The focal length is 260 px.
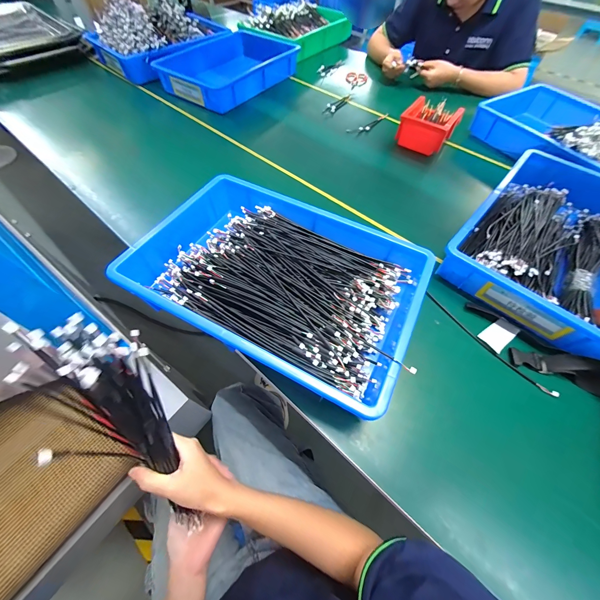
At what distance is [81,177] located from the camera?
1.230 meters

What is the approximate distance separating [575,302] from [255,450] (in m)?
0.624

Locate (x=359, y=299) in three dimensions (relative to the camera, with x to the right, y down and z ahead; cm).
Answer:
(9.4, -0.1, 41.6)

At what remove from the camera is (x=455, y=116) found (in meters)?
0.675

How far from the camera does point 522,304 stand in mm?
420

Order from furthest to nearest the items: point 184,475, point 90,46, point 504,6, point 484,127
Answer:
1. point 90,46
2. point 504,6
3. point 484,127
4. point 184,475

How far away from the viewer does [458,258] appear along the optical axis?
1.441 feet

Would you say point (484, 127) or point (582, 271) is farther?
point (484, 127)

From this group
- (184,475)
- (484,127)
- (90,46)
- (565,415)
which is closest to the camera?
(184,475)

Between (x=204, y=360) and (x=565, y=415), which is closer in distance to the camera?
(x=565, y=415)

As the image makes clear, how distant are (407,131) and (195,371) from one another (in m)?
1.238

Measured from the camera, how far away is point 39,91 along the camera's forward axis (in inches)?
36.54

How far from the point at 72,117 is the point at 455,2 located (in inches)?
53.32

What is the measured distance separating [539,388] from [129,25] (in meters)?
1.382

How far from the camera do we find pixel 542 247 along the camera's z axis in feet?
1.625

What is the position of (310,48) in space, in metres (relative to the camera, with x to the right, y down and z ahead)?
(0.039, -0.953, 0.997)

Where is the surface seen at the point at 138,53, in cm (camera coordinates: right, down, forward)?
(-50.6, -77.2, 82.3)

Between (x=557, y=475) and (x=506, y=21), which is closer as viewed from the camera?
(x=557, y=475)

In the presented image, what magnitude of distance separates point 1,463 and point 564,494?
84.8 cm

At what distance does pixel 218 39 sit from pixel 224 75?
0.357 feet

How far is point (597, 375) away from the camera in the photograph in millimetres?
388

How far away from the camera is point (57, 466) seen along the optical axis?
455 millimetres

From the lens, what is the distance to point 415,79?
979 mm
